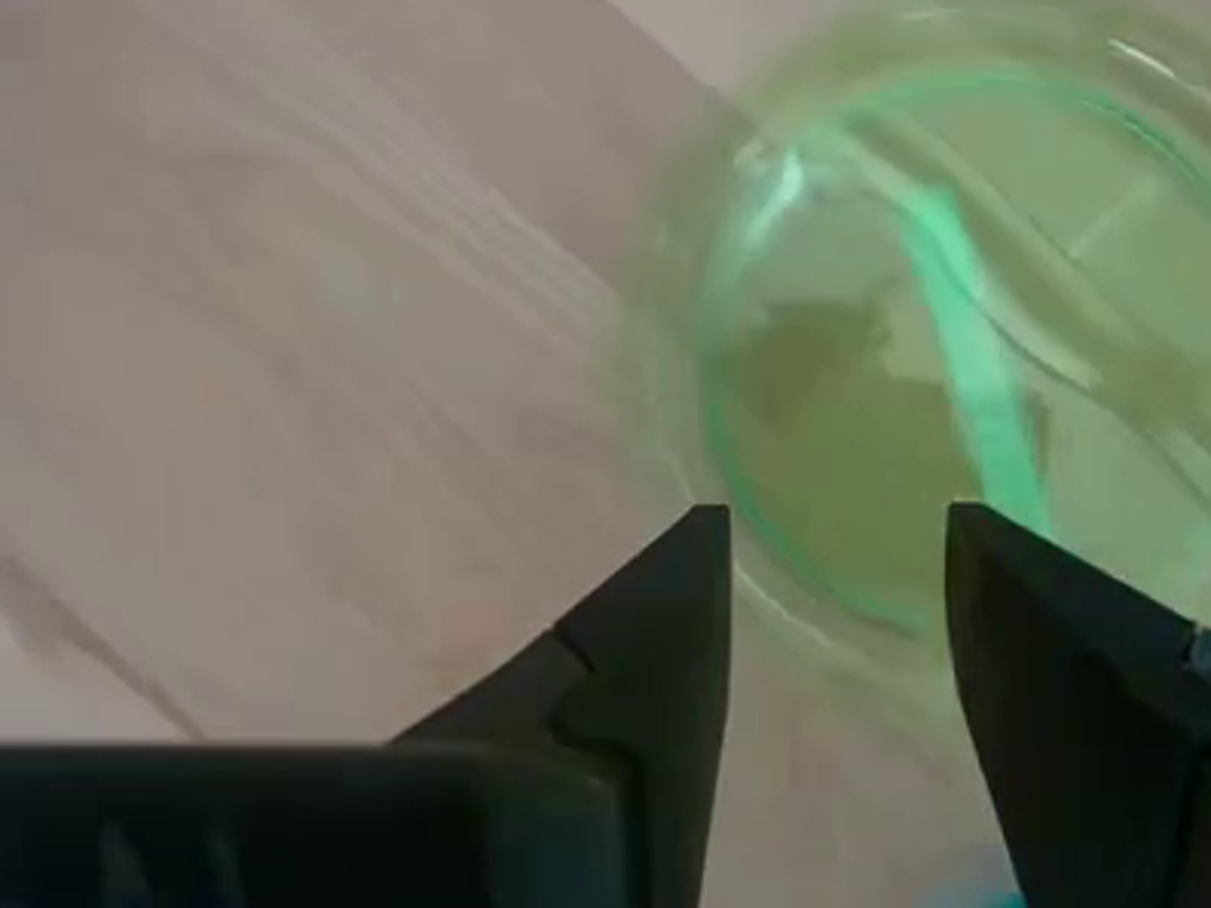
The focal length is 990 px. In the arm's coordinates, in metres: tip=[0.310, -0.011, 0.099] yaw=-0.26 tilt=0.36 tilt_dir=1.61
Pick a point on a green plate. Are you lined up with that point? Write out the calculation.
Green plate: pixel (1010, 319)
Where the gripper would land: (841, 452)
Gap right in the image ≈ 0.035 m
Gap up in the image ≈ 0.028 m
Image right, in the arm's axes = (cos(yaw), sin(yaw)) = (cos(-0.26), sin(-0.26)) = (0.966, -0.257)
Image up, in the arm's axes = (-sin(yaw), cos(yaw)) = (0.257, 0.966)
Move = gap right * image right + gap up * image up = 0.035 * (0.966, -0.257) + 0.028 * (0.257, 0.966) = (0.041, 0.018) m
Target = tip + move = (0.310, -0.011) + (0.041, 0.018) = (0.351, 0.007) m
Distance to move = sqrt(0.041^2 + 0.018^2) = 0.045 m
Lined up (within 0.02 m)? 0.045 >= 0.02, so no
